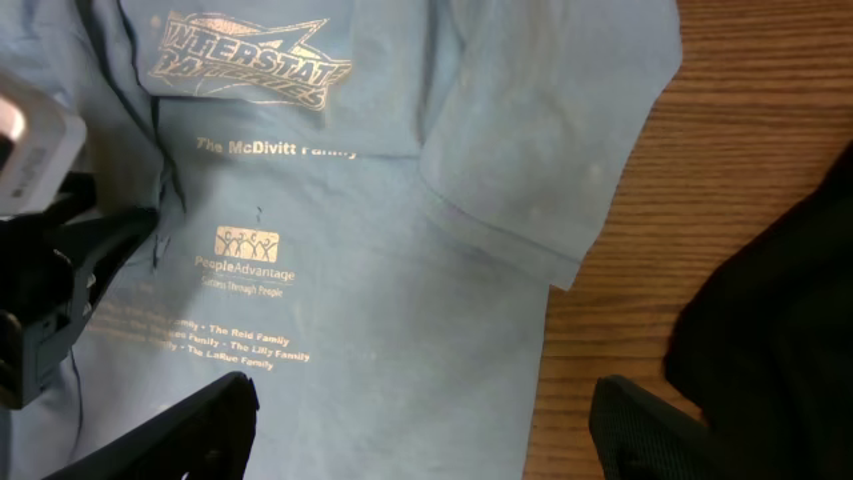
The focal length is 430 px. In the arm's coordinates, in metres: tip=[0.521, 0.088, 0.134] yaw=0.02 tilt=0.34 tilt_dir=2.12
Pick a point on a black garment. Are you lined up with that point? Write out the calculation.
Black garment: pixel (760, 358)
Spot straight below the gripper: (470, 269)
Offset right in the image ≈ 0.131 m
Offset up in the image ≈ -0.032 m
Image right, in the arm's axes = (cos(yaw), sin(yaw)) = (cos(0.02), sin(0.02)) = (1.000, 0.020)
Image up, in the arm's axes = (-sin(yaw), cos(yaw)) = (-0.020, 1.000)
Move = offset right · image right + offset up · image up = 0.131 · (1.000, 0.020) + (-0.032) · (-0.020, 1.000) = (0.132, -0.029) m
Goal = tip + move = (0.521, 0.088) + (0.132, -0.029) = (0.653, 0.059) m
Distance to move = √(0.132² + (-0.029)²) = 0.135 m
Lined up (within 0.02 m)? 0.135 ≥ 0.02, so no
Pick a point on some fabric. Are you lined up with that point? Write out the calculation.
Fabric: pixel (392, 138)
Spot straight below the gripper: (470, 269)
Offset right in the image ≈ -0.043 m
Offset up in the image ≈ 0.069 m
Image right, in the arm's axes = (cos(yaw), sin(yaw)) = (cos(0.02), sin(0.02)) = (1.000, 0.020)
Image up, in the arm's axes = (-sin(yaw), cos(yaw)) = (-0.020, 1.000)
Move = offset right · image right + offset up · image up = -0.043 · (1.000, 0.020) + 0.069 · (-0.020, 1.000) = (-0.044, 0.068) m
Goal = tip + move = (0.521, 0.088) + (-0.044, 0.068) = (0.477, 0.156) m
Distance to move = √((-0.044)² + 0.068²) = 0.081 m
Lined up (within 0.02 m)? 0.081 ≥ 0.02, so no
